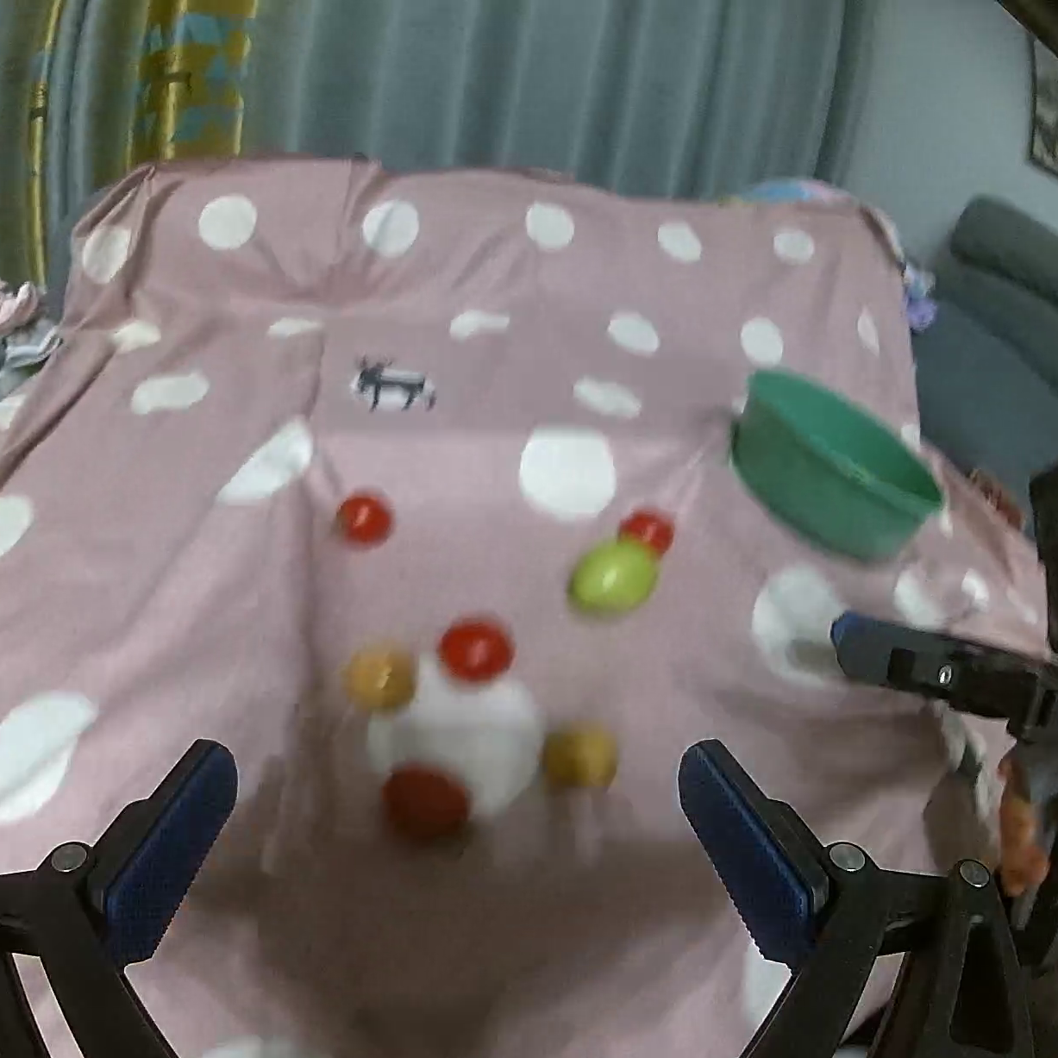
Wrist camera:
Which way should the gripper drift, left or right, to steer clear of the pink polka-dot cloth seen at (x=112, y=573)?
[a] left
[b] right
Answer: b
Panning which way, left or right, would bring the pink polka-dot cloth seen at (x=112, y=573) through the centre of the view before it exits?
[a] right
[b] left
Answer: b
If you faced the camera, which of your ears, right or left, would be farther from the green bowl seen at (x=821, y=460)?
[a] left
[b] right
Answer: b
